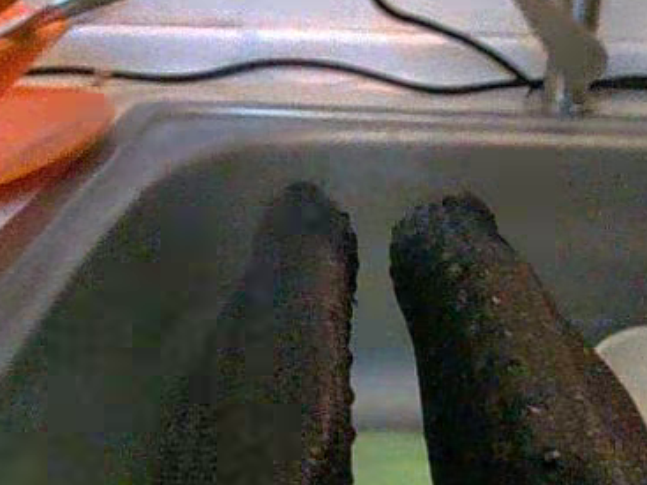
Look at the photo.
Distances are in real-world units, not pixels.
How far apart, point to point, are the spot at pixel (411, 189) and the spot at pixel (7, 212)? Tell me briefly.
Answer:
Best guess: 8 in.
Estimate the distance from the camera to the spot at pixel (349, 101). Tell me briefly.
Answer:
Roughly 17 in from the viewpoint.
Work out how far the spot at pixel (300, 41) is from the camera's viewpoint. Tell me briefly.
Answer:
It's roughly 18 in from the lens.
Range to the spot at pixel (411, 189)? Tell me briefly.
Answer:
Close to 16 in.
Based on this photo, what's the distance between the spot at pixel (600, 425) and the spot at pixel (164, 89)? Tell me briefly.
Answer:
Somewhere around 16 in.
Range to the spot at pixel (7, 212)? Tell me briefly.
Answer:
It's about 11 in away.
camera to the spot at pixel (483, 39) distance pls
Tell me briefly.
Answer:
It's roughly 18 in from the lens.
